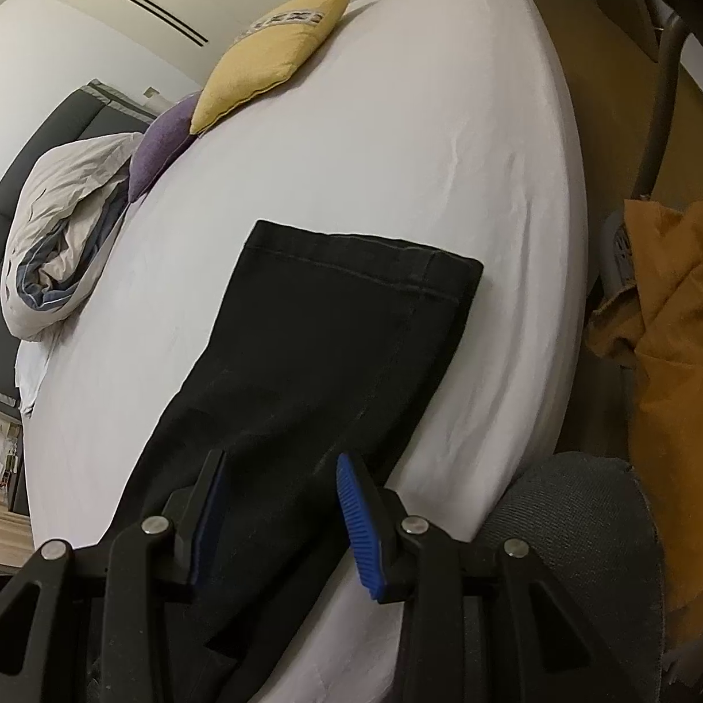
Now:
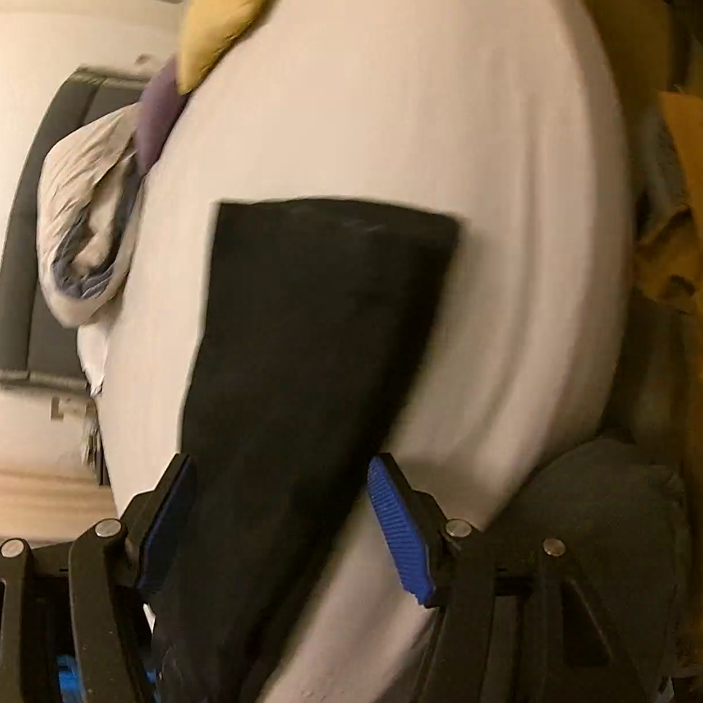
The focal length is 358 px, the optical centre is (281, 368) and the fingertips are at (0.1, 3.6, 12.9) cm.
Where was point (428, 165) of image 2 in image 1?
[456, 226]
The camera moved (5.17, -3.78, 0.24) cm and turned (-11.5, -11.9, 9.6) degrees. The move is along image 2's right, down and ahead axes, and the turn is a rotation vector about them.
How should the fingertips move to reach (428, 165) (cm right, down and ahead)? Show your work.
Same point in image 1: (456, 226)
Lens distortion: noticeable, but triangulation still works here
Without the rotation = (456, 226) rotated by (11.5, 11.9, -9.6) degrees = (550, 61)
Parallax in x = 550 - 428 = 122 px
Pixels from centre = 550 - 281 = 269 px
Depth = (focal length * move right - pixels from centre * move ahead) / parallax = (358 * 5.17 - 269 * 0.24) / 122 = (1850.86 - 64.56) / 122 = 1786.3 / 122 = 14.6 cm
Right of the camera ≈ 7.3 cm
Down from the camera ≈ -10.1 cm
From the fingertips = (right, down, depth) - fingertips = (7.3, -10.1, 14.6) - (0.1, 3.6, 12.9) = (7.2, -13.7, 1.7) cm
Between the fingers? no
